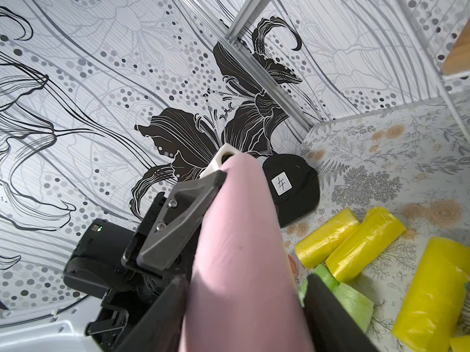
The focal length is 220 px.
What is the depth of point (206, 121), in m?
0.735
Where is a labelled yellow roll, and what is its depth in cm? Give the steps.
Pixel: (380, 228)
Endpoints: (332, 273), (392, 215)
Size in pixels = √((392 - 332)² + (273 - 215)²) = 83 px
Real size ≈ 13.3 cm
Distance = focal length · real size / size in pixels = 220 · 13.3 / 83 = 35.3 cm
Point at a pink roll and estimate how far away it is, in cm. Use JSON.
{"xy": [244, 317], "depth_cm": 7.3}
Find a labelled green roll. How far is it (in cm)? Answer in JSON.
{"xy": [357, 304], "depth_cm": 31.8}
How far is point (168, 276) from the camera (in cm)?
16.6
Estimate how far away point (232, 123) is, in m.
0.774
